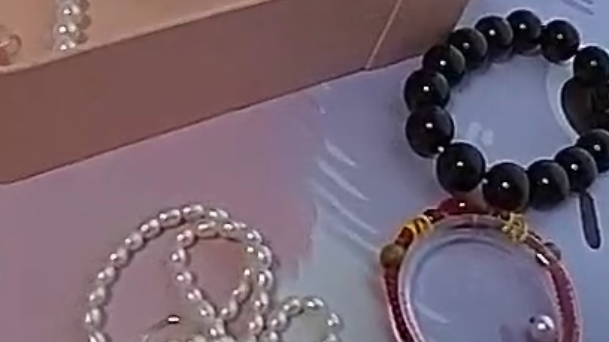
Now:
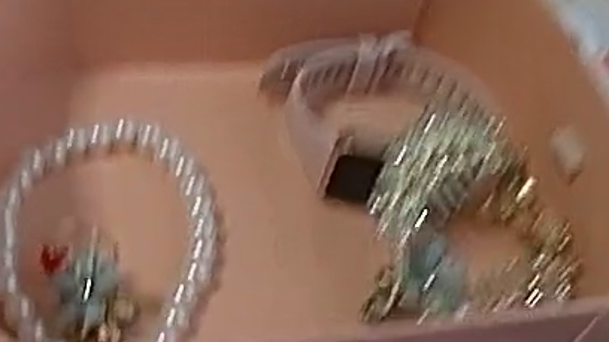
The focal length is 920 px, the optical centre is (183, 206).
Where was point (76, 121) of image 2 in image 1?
out of view
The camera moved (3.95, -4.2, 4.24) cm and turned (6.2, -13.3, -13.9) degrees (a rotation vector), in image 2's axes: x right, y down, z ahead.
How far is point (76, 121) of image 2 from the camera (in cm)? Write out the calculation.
Match in image 1: out of view, so can't triangulate
Depth by eye ≈ 27.2 cm
